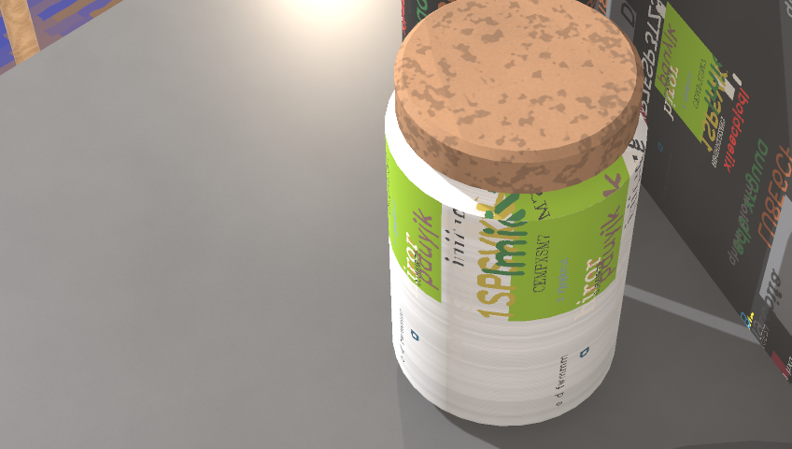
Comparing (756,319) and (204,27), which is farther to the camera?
(204,27)

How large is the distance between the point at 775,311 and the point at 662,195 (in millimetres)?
64

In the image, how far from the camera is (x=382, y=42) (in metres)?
0.557

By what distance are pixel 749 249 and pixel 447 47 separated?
0.126 metres

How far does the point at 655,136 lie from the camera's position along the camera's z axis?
19.12 inches

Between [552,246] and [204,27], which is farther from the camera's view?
[204,27]

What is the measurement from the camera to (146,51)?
556mm

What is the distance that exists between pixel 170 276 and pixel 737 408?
18.2 centimetres

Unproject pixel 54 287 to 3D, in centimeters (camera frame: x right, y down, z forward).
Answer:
(-11.0, 2.0, 48.4)

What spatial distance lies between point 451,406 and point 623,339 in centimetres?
6.3

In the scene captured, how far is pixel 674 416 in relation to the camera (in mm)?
448

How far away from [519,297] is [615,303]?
4.1 cm

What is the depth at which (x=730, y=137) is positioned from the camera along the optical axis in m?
0.439

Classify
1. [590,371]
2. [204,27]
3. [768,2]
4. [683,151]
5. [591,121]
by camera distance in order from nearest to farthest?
[591,121] < [768,2] < [590,371] < [683,151] < [204,27]

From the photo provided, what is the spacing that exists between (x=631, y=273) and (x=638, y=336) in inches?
0.98

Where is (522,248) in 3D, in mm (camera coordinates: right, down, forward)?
(32, 6, 379)

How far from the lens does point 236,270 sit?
0.488 m

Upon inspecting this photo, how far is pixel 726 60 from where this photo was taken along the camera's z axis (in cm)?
42.6

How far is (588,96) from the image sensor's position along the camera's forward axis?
37.0 cm

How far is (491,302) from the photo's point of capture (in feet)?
1.301

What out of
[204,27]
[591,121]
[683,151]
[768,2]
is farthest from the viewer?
[204,27]

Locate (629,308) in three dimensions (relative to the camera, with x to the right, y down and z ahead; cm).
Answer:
(7.3, 2.6, 47.4)

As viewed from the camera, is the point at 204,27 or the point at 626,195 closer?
the point at 626,195
